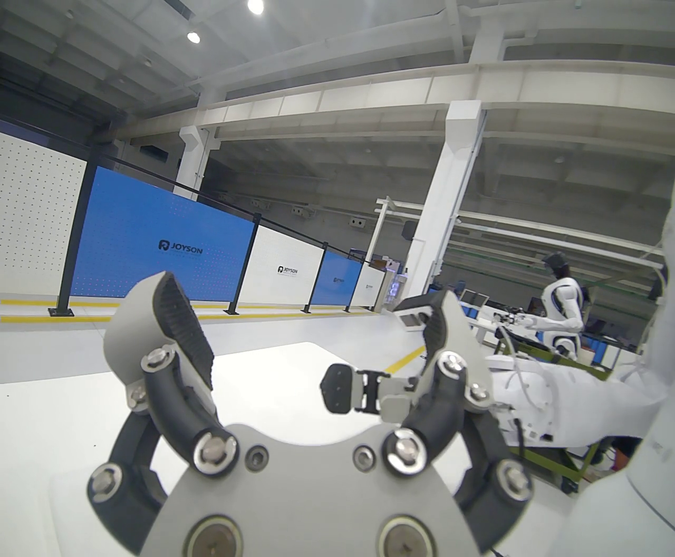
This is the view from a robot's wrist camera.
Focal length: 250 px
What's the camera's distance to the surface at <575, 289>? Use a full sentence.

The z-distance from the camera to the surface at <575, 289> is 1.97 meters.

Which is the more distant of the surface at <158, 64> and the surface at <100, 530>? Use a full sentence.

Between the surface at <158, 64> and the surface at <100, 530>, the object deeper in the scene is the surface at <158, 64>.

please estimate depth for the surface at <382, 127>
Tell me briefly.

The depth of the surface at <382, 127> is 7.27 meters.

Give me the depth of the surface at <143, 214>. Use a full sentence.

The camera is separated from the surface at <143, 214> by 1.86 meters.

